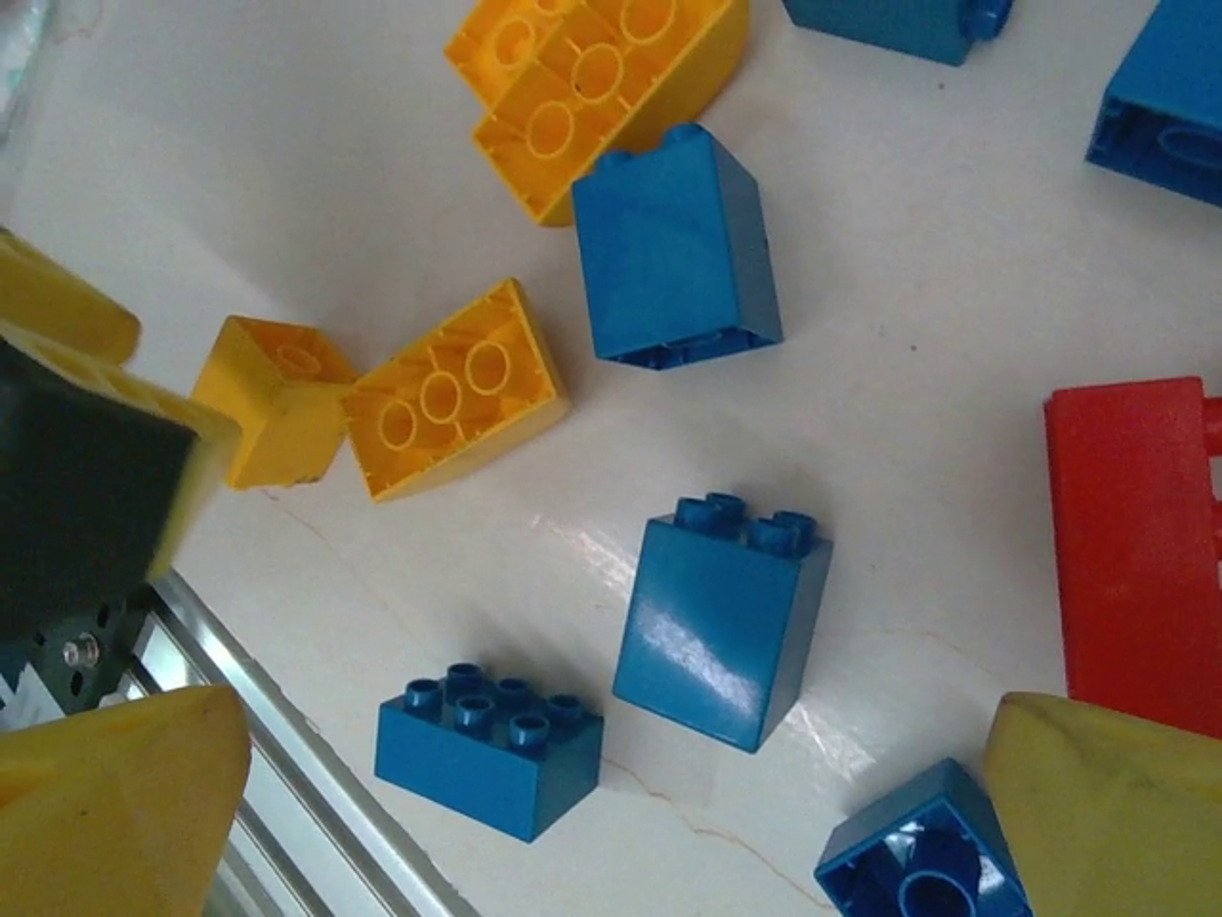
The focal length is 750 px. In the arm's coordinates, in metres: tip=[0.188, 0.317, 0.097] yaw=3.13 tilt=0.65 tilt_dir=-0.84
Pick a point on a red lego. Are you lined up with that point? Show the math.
Red lego: pixel (1131, 447)
Going straight down, the gripper lands at: (745, 635)
Error right in the image ≈ 0.061 m
Error up in the image ≈ 0.036 m
Image right, in the arm's axes = (cos(yaw), sin(yaw)) = (cos(3.13), sin(3.13)) = (-1.000, 0.012)
Image up, in the arm's axes = (-sin(yaw), cos(yaw)) = (-0.012, -1.000)
Move = error right × image right + error up × image up = 0.061 × (-1.000, 0.012) + 0.036 × (-0.012, -1.000) = (-0.061, -0.035) m
Goal = tip + move = (0.188, 0.317) + (-0.061, -0.035) = (0.127, 0.282) m
Distance to move = √((-0.061)² + (-0.035)²) = 0.070 m
Lined up (within 0.02 m)? 0.070 ≥ 0.02, so no
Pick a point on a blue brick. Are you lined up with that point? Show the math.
Blue brick: pixel (728, 593)
Going straight down, the gripper lands at: (745, 635)
Error right in the image ≈ -0.003 m
Error up in the image ≈ 0.008 m
Image right, in the arm's axes = (cos(yaw), sin(yaw)) = (cos(3.13), sin(3.13)) = (-1.000, 0.012)
Image up, in the arm's axes = (-sin(yaw), cos(yaw)) = (-0.012, -1.000)
Move = error right × image right + error up × image up = -0.003 × (-1.000, 0.012) + 0.008 × (-0.012, -1.000) = (0.003, -0.008) m
Goal = tip + move = (0.188, 0.317) + (0.003, -0.008) = (0.191, 0.309) m
Distance to move = √(0.003² + (-0.008)²) = 0.009 m
Lined up (within 0.02 m)? 0.009 < 0.02, so yes
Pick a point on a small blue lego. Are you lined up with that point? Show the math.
Small blue lego: pixel (680, 291)
Going straight down, the gripper lands at: (745, 635)
Error right in the image ≈ -0.014 m
Error up in the image ≈ 0.066 m
Image right, in the arm's axes = (cos(yaw), sin(yaw)) = (cos(3.13), sin(3.13)) = (-1.000, 0.012)
Image up, in the arm's axes = (-sin(yaw), cos(yaw)) = (-0.012, -1.000)
Move = error right × image right + error up × image up = -0.014 × (-1.000, 0.012) + 0.066 × (-0.012, -1.000) = (0.013, -0.066) m
Goal = tip + move = (0.188, 0.317) + (0.013, -0.066) = (0.201, 0.251) m
Distance to move = √(0.013² + (-0.066)²) = 0.067 m
Lined up (within 0.02 m)? 0.067 ≥ 0.02, so no
